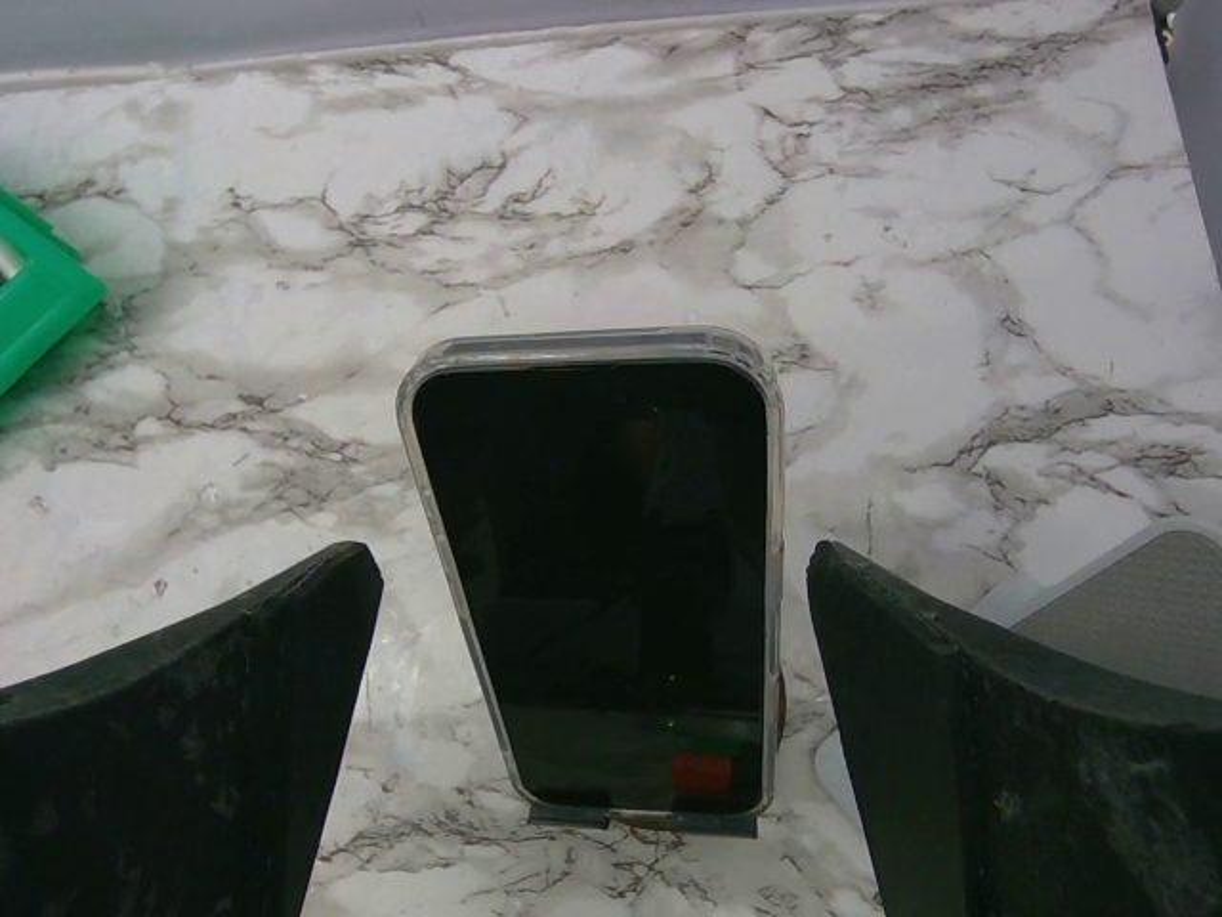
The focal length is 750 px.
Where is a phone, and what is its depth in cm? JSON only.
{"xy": [596, 469], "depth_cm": 15.0}
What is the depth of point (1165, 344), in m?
0.305
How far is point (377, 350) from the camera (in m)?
0.348
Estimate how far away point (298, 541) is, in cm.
32.5
